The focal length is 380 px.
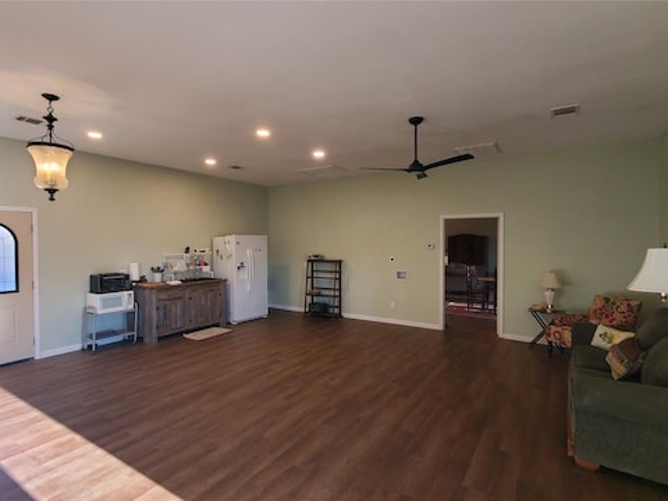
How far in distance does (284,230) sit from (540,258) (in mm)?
5225

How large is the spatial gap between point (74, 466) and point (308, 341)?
373 cm

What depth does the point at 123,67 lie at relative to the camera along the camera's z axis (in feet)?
9.45

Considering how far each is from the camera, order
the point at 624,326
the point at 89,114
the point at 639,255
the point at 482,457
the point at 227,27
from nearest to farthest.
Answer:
the point at 227,27 → the point at 482,457 → the point at 89,114 → the point at 624,326 → the point at 639,255

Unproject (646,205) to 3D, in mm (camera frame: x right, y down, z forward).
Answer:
(4263, -619, 5504)

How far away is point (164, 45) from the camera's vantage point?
2579 millimetres

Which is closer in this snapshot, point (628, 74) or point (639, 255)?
point (628, 74)

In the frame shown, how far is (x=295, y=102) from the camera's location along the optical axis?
368 centimetres

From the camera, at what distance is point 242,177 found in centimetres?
777

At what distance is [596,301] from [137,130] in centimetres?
626

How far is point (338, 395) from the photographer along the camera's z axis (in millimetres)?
3942

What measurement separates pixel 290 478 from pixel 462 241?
9.18 meters

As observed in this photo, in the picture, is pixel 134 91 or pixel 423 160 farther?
pixel 423 160

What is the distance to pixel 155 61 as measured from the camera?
2812 mm

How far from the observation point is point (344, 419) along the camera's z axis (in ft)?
11.2

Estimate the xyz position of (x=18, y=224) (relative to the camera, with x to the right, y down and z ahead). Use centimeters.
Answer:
(-418, -34, 477)

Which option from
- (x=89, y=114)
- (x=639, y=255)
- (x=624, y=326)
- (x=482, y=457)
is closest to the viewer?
(x=482, y=457)

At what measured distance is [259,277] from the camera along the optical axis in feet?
26.0

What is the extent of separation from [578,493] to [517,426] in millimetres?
863

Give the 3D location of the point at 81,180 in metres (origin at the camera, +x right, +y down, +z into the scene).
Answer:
(-3.76, -1.04, 5.42)

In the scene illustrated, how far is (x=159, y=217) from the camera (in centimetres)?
654

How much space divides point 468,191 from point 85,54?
577 cm

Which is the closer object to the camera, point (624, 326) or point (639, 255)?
point (624, 326)
